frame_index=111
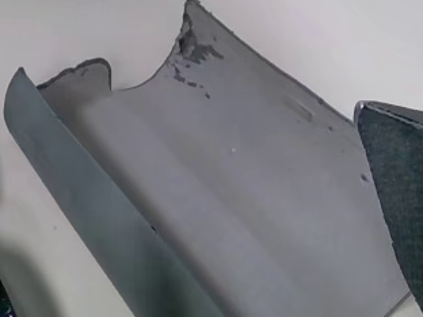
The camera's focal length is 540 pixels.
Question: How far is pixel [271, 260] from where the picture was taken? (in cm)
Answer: About 21.6 centimeters.

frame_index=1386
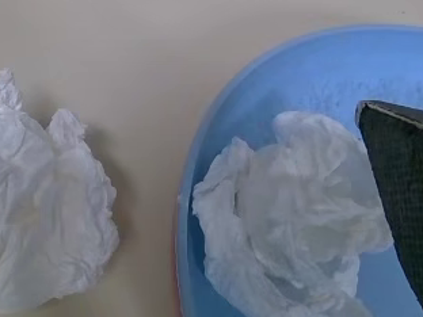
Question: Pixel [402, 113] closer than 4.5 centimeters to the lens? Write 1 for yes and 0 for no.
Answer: 0

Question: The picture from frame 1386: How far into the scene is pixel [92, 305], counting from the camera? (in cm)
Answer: About 14.4 centimeters.

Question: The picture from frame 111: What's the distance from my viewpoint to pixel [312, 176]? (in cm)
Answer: About 24.2 centimeters.

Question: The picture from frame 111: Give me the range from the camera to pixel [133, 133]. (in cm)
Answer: About 24.6 centimeters.

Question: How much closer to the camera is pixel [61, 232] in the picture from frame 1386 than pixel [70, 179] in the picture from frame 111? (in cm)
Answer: 7.3 centimeters.

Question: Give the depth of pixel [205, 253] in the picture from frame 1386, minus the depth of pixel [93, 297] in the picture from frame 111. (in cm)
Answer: -5.1 centimeters.

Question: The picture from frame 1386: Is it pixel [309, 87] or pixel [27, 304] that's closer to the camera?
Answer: Pixel [27, 304].

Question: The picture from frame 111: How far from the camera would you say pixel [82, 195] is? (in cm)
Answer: About 20.6 centimeters.

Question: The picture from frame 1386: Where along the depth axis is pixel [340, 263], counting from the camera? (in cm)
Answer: About 14.4 centimeters.

